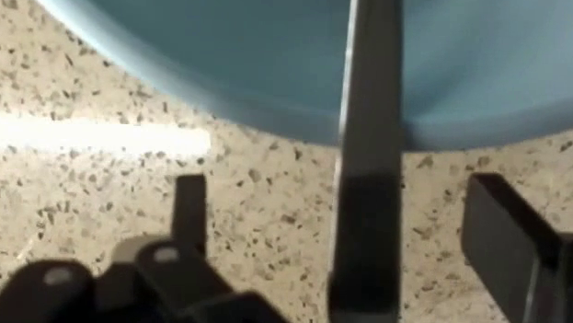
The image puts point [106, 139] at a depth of 21.9 cm.
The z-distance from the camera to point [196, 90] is 13.4 cm.
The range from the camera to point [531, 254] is 14.1 cm.
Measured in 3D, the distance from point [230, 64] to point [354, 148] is 3.2 cm.
